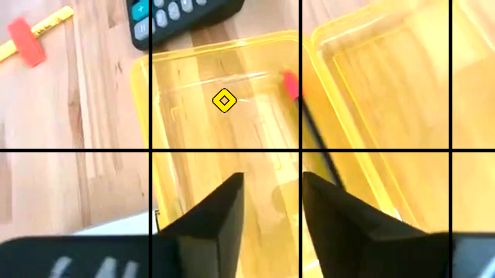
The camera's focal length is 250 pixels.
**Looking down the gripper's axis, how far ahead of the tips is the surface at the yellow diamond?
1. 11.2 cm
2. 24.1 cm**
1

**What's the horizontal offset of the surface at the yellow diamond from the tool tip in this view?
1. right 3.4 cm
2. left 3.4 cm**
2

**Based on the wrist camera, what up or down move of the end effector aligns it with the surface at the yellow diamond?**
up 1.2 cm

